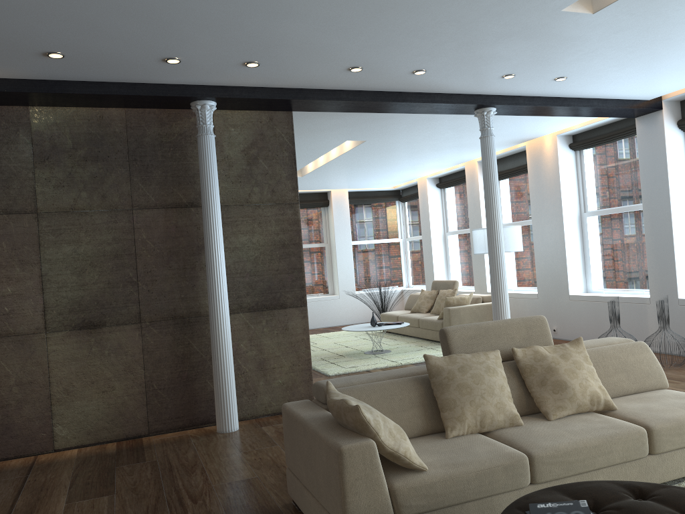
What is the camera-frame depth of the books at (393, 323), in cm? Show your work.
Opposite edges: (380, 323), (402, 323)
Real span parallel to the image plane: about 34.6 cm
Span in pixels = 402 - 380 = 22 px
Focal length: about 590 px
Depth = focal length * real span / span in pixels = 590 * 34.6 / 22 = 927.9 cm
